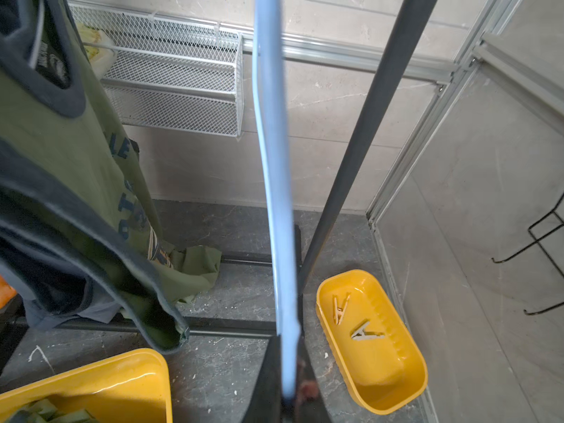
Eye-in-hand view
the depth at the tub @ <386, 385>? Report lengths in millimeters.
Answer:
487
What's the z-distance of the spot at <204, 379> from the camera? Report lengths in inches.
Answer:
18.2
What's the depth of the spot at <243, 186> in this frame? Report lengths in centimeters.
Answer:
71.7
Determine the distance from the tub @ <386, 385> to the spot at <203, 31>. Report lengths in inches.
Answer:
28.8
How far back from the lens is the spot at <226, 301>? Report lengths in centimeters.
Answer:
55.7
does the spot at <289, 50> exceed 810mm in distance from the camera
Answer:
No
